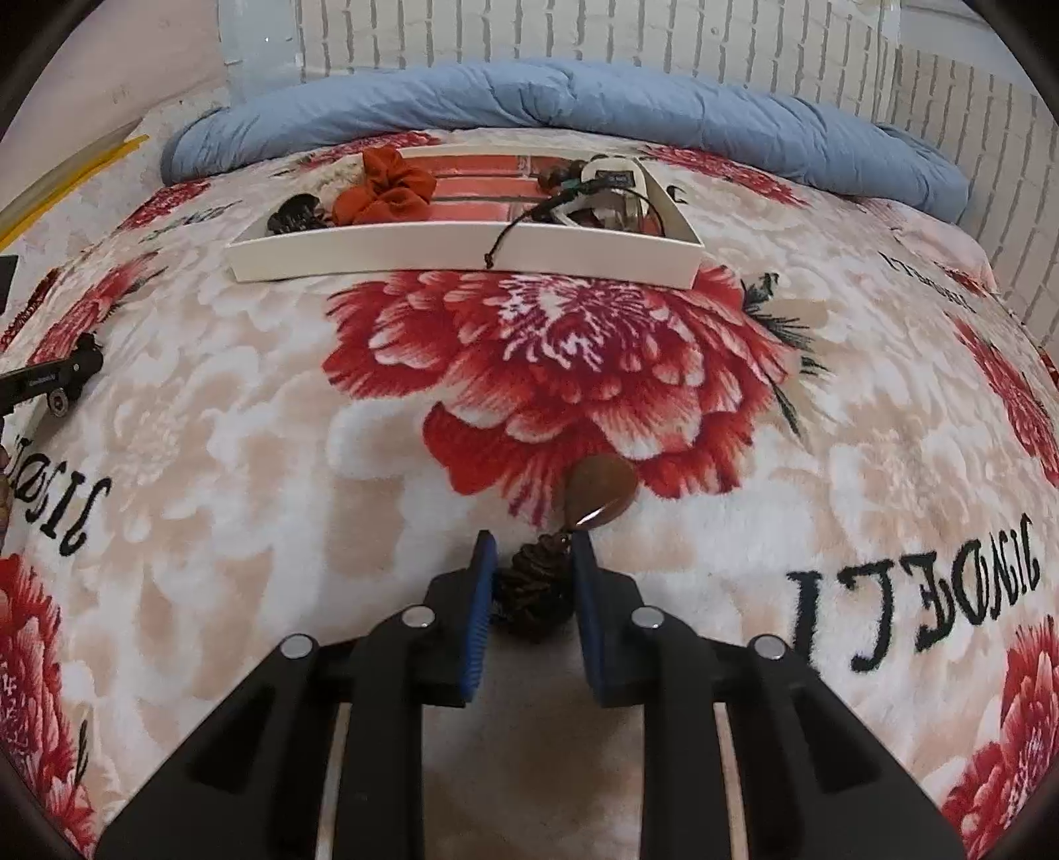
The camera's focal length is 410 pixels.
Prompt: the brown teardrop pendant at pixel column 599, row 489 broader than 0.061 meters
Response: no

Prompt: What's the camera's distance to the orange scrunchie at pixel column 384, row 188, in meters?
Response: 0.252 meters

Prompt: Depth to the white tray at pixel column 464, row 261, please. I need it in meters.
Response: 0.235 meters

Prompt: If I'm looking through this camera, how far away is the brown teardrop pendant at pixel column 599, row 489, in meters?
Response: 0.142 meters

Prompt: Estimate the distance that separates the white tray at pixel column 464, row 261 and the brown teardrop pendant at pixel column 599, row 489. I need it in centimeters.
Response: 17.1 centimeters

